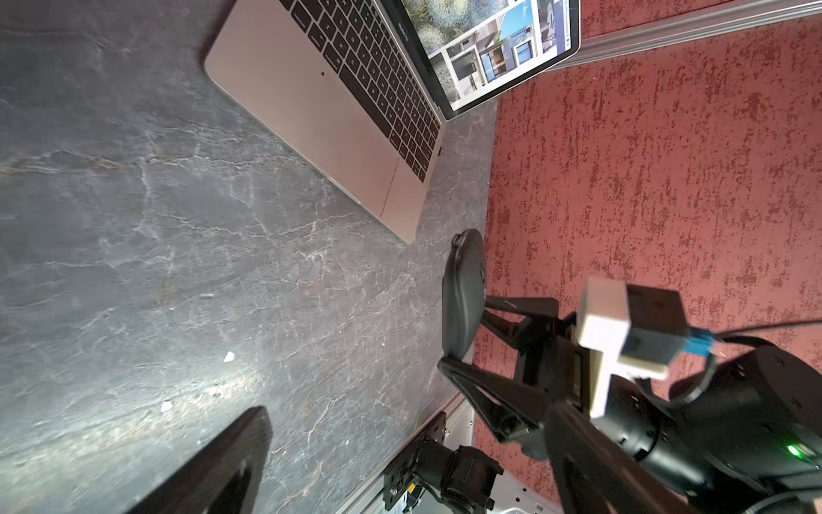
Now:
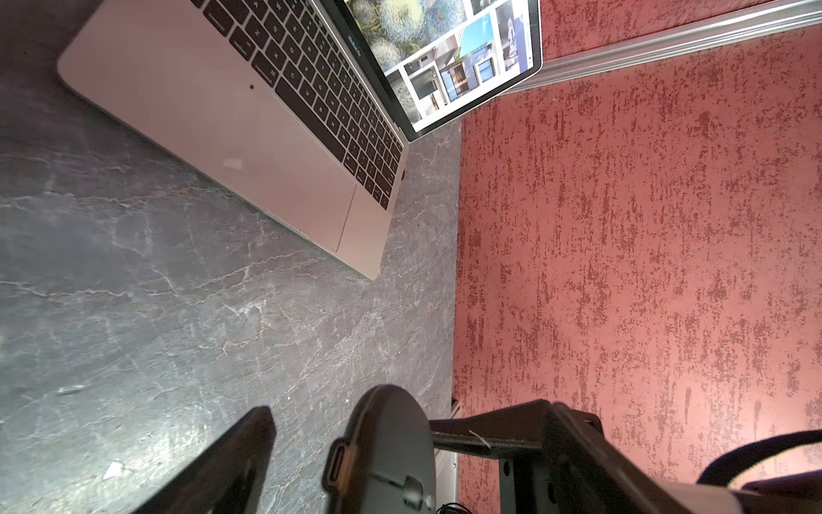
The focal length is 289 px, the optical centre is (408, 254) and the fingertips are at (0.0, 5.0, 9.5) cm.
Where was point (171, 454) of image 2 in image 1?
[263, 354]
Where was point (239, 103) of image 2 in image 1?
[314, 87]
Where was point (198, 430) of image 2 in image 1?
[279, 342]
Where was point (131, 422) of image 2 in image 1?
[239, 327]
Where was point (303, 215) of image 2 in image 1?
[357, 182]
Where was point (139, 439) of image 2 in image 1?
[244, 339]
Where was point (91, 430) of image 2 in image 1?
[217, 326]
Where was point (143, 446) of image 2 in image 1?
[246, 344]
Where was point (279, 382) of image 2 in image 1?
[333, 318]
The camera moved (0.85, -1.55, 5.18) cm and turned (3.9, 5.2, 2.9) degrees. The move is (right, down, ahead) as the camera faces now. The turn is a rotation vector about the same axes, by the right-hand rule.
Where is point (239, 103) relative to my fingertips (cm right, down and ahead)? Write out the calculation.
Match in image 1: (314, 87)
Lens distortion: small
Without the rotation = (314, 87) rotated by (-3.9, -5.2, -2.9) degrees = (280, 113)
Disparity in x = 280 - 239 = 41 px
Pixels from centre = 280 - 408 = -128 px
Depth = (focal length · move right - pixels from centre · move ahead) / disparity = (289 · 0.85 - (-128) · 5.18) / 41 = (245.65 - (-663.04)) / 41 = 908.69 / 41 = 22.2 cm
Right of the camera ≈ -13.0 cm
Down from the camera ≈ -10.9 cm
Offset = (right, down, depth) - fingertips = (-13.0, -10.9, 22.2) - (0.0, 5.0, 9.5) = (-13.0, -15.9, 12.7) cm
Between the fingers? no
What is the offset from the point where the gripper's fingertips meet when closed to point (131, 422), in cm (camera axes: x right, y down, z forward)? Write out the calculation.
Match in image 1: (239, 327)
Lens distortion: small
Without the rotation = (239, 327) rotated by (-3.9, -5.2, -2.9) degrees = (202, 363)
Disparity in x = 202 - 131 = 71 px
Pixels from centre = 202 - 408 = -206 px
Depth = (focal length · move right - pixels from centre · move ahead) / disparity = (289 · 0.85 - (-206) · 5.18) / 71 = (245.65 - (-1067.08)) / 71 = 1312.73 / 71 = 18.5 cm
Right of the camera ≈ -17.8 cm
Down from the camera ≈ 10.1 cm
Offset = (right, down, depth) - fingertips = (-17.8, 10.1, 18.5) - (0.0, 5.0, 9.5) = (-17.8, 5.1, 9.0) cm
Between the fingers? no
